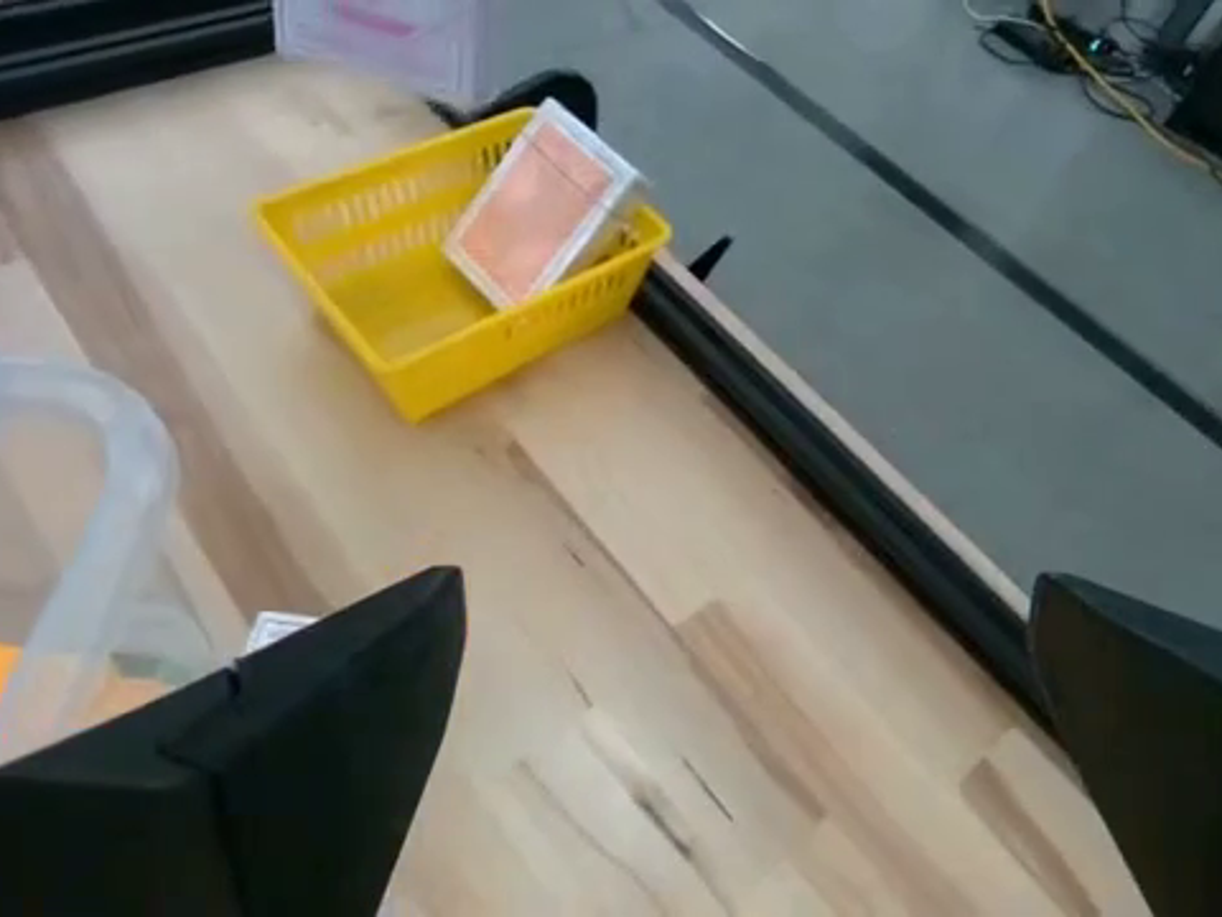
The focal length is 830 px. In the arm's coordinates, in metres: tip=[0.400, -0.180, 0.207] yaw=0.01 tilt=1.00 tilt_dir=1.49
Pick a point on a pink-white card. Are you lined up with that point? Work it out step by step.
Pink-white card: pixel (406, 39)
Spot straight below the gripper: (612, 887)
Error right in the picture ≈ -0.083 m
Error up in the picture ≈ 0.180 m
Picture right, in the arm's axes = (cos(yaw), sin(yaw)) = (cos(0.01), sin(0.01)) = (1.000, 0.010)
Picture up, in the arm's axes = (-sin(yaw), cos(yaw)) = (-0.010, 1.000)
Move = error right × picture right + error up × picture up = -0.083 × (1.000, 0.010) + 0.180 × (-0.010, 1.000) = (-0.085, 0.179) m
New position = tip + move = (0.400, -0.180) + (-0.085, 0.179) = (0.315, -0.001) m
Distance to move = √((-0.085)² + 0.179²) = 0.198 m
Lined up (within 0.02 m)? 0.198 ≥ 0.02, so no
